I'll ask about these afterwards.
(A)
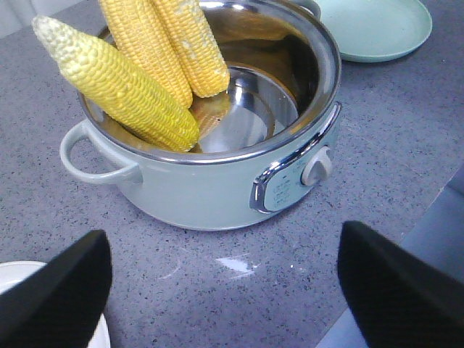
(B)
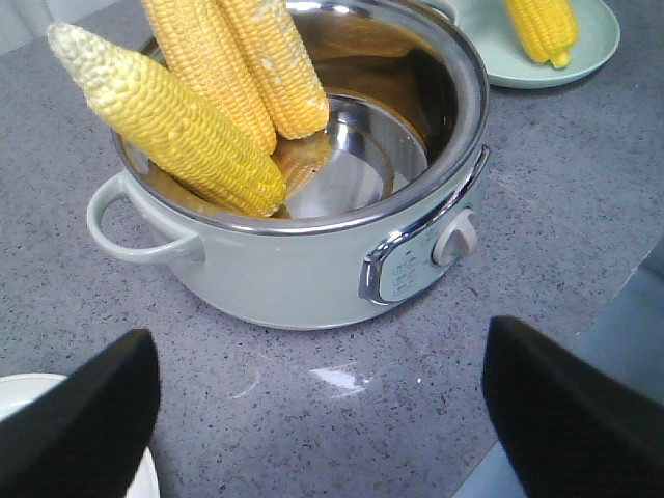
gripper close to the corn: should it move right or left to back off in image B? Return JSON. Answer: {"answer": "right"}
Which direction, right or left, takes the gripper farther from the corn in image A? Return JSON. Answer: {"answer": "right"}
